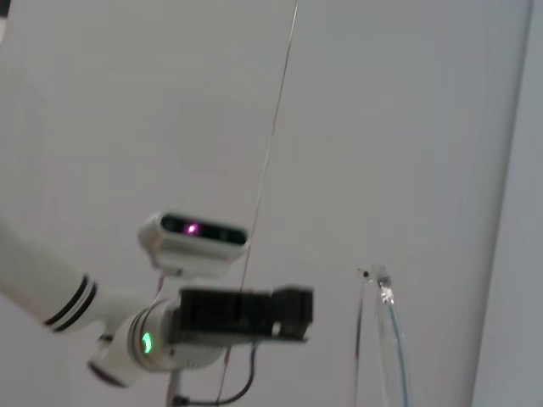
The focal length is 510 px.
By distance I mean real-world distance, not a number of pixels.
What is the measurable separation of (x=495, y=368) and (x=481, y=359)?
4.6cm

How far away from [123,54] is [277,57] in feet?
0.728

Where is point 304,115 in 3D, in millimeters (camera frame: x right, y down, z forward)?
(41, -135, 778)

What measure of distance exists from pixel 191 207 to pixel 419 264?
14.32 inches

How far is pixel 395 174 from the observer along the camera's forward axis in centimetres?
80.0

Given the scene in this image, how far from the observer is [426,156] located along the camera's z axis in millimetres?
805

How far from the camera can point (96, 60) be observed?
73.8 centimetres

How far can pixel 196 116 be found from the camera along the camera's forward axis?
29.85 inches

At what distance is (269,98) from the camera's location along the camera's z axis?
2.529 feet

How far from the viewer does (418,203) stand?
805 mm

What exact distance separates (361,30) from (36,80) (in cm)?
47.3

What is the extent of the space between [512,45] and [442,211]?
27.8cm

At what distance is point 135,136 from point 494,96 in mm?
554

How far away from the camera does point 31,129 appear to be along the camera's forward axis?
0.728 metres

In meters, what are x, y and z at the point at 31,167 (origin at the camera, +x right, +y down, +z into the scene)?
(-0.345, -0.052, 0.730)

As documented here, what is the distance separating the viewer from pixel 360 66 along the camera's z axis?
78.5 centimetres

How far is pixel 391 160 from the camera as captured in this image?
79.9 cm

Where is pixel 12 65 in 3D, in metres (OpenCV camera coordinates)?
(-0.369, -0.194, 0.722)
